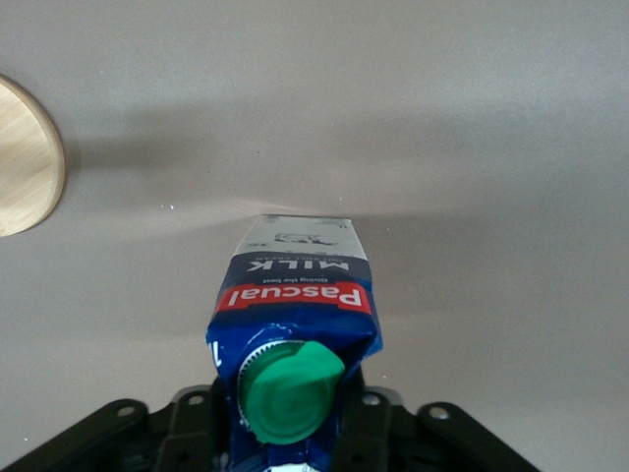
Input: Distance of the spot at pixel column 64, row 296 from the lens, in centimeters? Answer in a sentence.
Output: The estimated depth of the spot at pixel column 64, row 296 from the camera is 32.0 centimeters.
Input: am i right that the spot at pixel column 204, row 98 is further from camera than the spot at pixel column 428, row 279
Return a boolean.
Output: False
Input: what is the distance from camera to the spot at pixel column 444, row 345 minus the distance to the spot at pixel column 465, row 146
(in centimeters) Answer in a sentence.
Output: Along the viewing axis, the spot at pixel column 444, row 345 lies beyond the spot at pixel column 465, row 146 by 4.7 centimeters.
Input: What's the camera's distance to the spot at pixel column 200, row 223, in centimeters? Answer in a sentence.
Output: The spot at pixel column 200, row 223 sits 30.5 centimeters from the camera.
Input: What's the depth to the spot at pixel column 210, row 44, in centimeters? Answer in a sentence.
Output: The range from the camera to the spot at pixel column 210, row 44 is 27.0 centimeters.
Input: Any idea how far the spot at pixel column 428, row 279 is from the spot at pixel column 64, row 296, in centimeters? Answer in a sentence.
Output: The direct distance between the spot at pixel column 428, row 279 and the spot at pixel column 64, row 296 works out to 30.9 centimeters.
